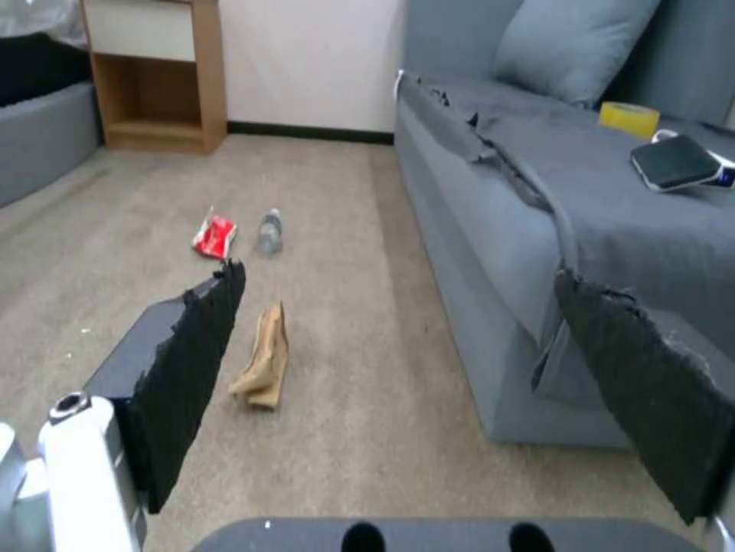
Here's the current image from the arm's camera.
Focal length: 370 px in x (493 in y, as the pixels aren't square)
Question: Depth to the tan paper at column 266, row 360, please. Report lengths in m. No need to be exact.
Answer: 0.60 meters.

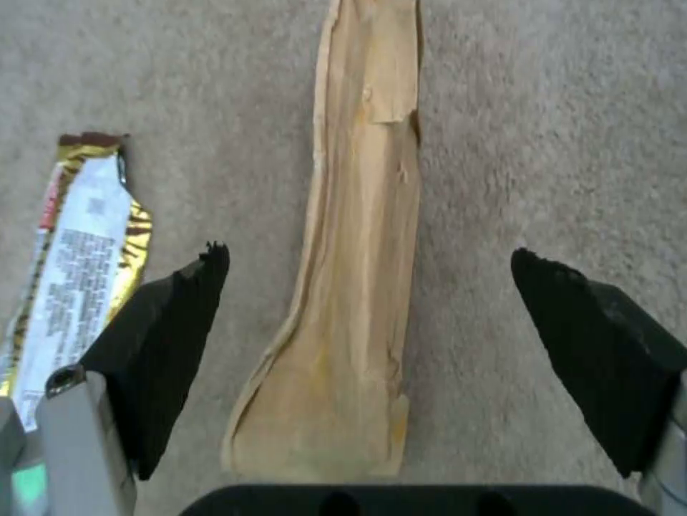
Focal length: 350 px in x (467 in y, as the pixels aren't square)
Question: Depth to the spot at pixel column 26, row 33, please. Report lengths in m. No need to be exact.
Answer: 0.24 meters.

